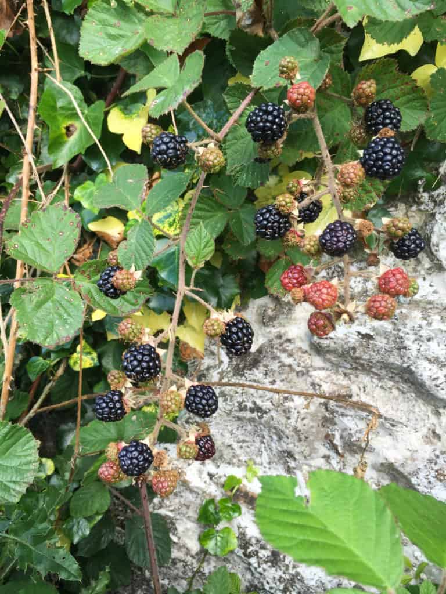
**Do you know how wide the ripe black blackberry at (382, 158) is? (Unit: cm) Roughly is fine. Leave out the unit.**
2

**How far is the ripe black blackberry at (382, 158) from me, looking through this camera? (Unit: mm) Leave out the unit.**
293

